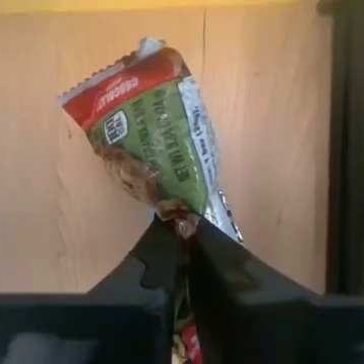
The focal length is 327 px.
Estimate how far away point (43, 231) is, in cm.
11.7
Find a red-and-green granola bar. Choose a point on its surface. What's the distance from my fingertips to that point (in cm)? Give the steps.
Where the fingertips would meet: pixel (177, 234), depth ≈ 10.9 cm
Red-and-green granola bar: pixel (152, 132), depth ≈ 8.9 cm
Ahead = object depth − fingertip depth = 8.9 − 10.9 = -2.0 cm
Right of the fingertips ≈ -0.9 cm
Down from the fingertips ≈ -3.1 cm
Distance = √(ahead² + right² + down²) = √((-2.0)² + (-0.9)² + (-3.1)²) = 3.8 cm
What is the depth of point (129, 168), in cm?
9.3
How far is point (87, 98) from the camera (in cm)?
9.5
